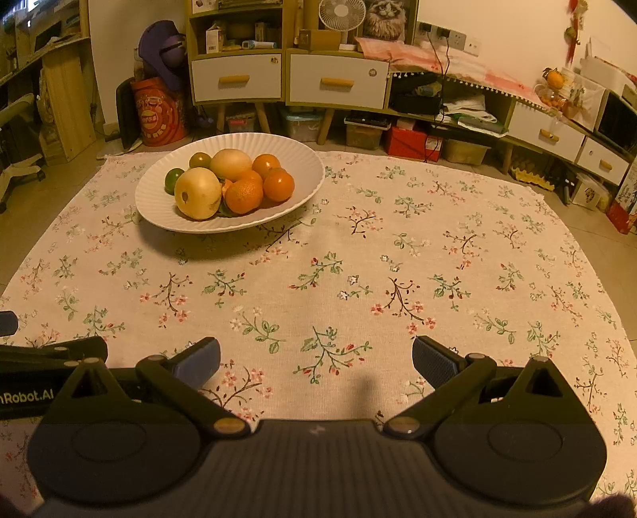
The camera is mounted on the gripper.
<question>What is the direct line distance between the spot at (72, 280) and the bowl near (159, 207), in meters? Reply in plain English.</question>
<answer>The direct distance between the spot at (72, 280) and the bowl near (159, 207) works out to 0.127m.</answer>
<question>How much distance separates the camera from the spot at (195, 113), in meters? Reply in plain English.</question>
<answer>The range from the camera to the spot at (195, 113) is 1.143m.</answer>
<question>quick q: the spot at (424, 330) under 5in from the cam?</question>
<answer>no</answer>
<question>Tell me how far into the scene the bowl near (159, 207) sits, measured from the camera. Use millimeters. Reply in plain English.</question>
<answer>In camera coordinates, the bowl near (159, 207) has a depth of 275mm.</answer>
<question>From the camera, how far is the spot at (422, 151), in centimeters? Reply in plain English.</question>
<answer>The spot at (422, 151) has a depth from the camera of 112.3cm.</answer>
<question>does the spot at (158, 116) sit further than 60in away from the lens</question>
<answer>no</answer>
